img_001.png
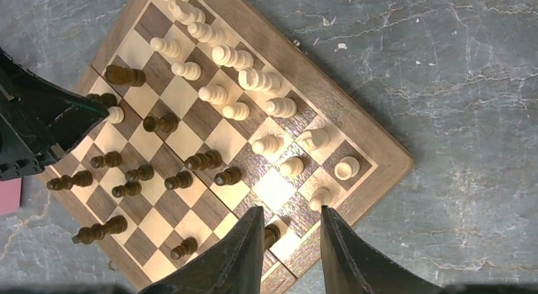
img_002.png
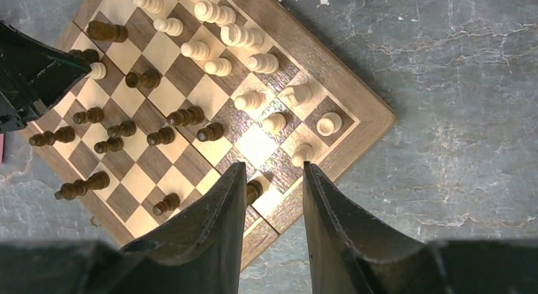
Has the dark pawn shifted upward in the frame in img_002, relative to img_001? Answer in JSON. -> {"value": "yes"}
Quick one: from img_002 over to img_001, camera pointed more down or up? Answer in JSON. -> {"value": "up"}
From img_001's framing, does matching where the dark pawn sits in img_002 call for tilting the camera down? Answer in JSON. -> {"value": "yes"}
